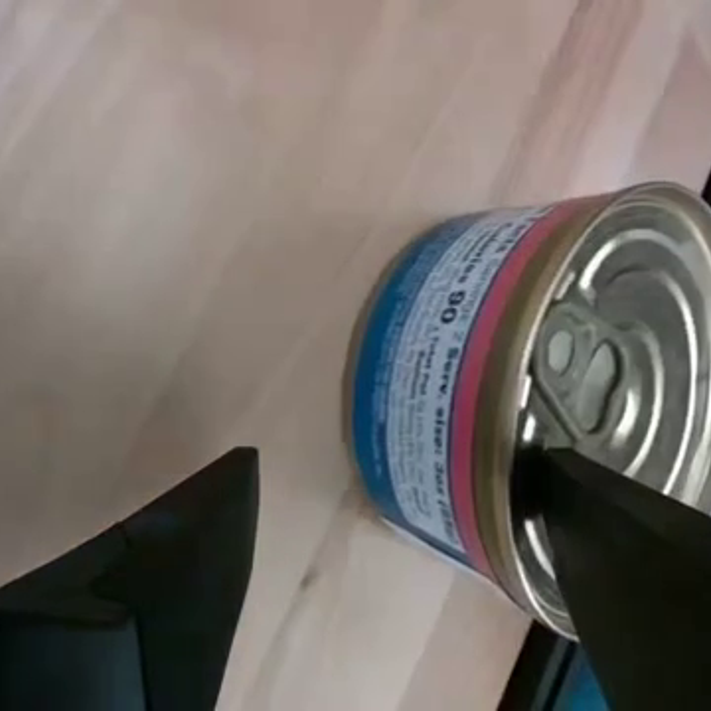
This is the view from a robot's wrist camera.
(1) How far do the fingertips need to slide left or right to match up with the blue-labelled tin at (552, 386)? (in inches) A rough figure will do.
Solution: right 1 inch
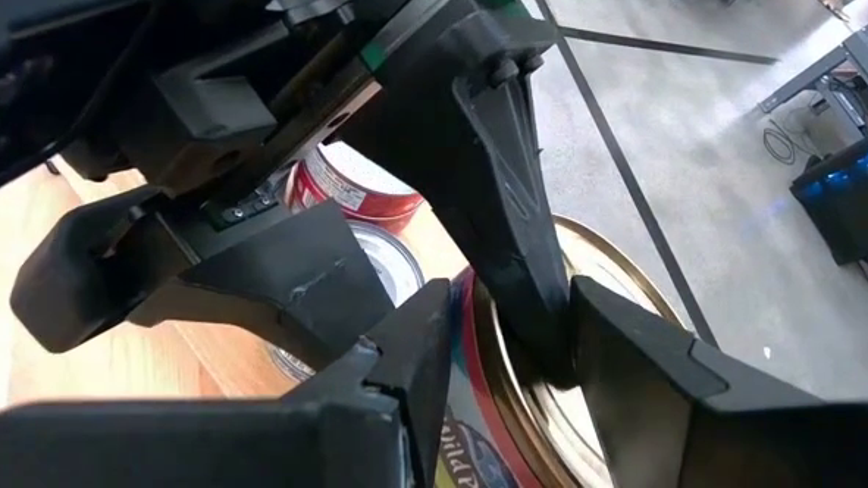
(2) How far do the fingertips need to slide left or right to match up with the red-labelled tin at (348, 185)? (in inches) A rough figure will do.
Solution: left 3 inches
